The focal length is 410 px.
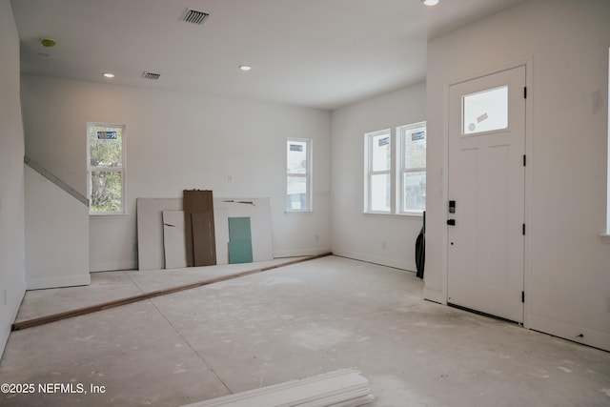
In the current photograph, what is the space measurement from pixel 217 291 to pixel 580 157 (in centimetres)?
397

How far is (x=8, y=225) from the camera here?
3.47 meters

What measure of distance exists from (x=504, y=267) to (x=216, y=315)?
2780 millimetres

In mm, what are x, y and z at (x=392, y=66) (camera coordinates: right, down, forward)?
(1178, -1854, 5484)

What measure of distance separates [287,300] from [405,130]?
3608 mm

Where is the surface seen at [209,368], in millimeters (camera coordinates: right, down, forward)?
(-642, 1105, 2721)

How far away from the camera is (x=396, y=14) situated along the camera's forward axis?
398 centimetres

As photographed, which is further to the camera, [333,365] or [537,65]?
[537,65]

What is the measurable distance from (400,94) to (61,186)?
17.0ft

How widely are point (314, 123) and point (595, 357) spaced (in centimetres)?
619

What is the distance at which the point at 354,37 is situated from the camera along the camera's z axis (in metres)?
4.55

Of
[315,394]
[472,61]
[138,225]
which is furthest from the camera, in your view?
[138,225]

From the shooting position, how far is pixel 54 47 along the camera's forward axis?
15.9 feet

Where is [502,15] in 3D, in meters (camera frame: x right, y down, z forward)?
(1.85, -1.76, 3.80)

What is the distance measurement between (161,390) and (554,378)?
7.99ft

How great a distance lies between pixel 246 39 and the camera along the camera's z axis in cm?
461

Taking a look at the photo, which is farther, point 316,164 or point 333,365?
point 316,164

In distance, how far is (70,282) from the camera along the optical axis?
5207mm

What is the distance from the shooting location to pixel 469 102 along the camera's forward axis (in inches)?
163

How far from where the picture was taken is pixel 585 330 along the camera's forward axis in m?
3.18

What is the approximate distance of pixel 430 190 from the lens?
457 cm

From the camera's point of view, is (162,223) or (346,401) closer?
(346,401)

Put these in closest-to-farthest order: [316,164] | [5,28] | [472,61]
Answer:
[5,28], [472,61], [316,164]
